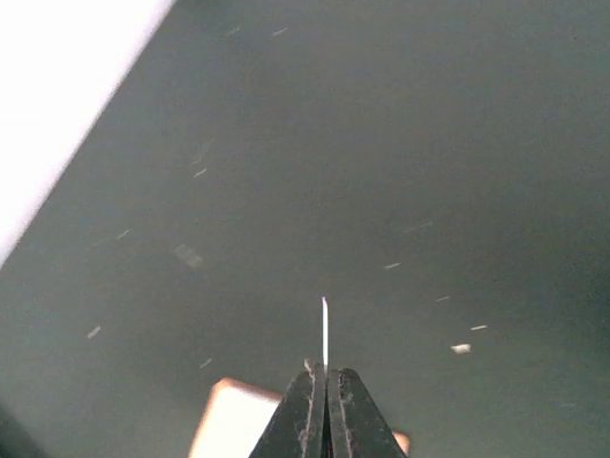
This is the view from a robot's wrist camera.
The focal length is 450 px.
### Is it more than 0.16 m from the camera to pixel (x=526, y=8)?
Yes

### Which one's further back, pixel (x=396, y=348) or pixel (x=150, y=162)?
Pixel (x=150, y=162)

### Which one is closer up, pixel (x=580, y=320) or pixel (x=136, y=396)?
Pixel (x=580, y=320)

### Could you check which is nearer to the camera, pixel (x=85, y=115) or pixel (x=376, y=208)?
Pixel (x=376, y=208)

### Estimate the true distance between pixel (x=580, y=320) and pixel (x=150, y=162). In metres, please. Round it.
0.48 m

